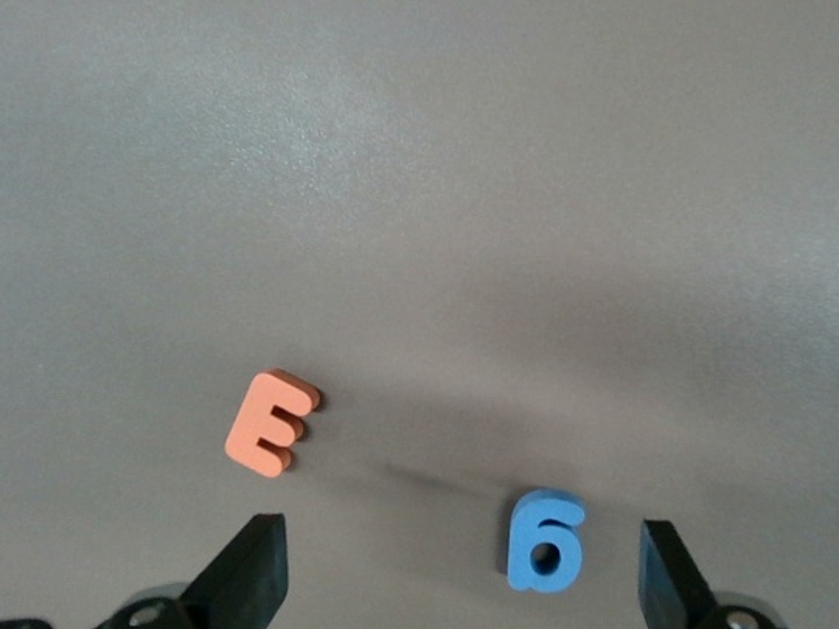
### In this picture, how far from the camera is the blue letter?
From the lens, the blue letter is about 0.201 m away.

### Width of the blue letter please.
For the blue letter, the width is 0.023 m.

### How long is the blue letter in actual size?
Judging from the image, the blue letter is about 0.034 m long.

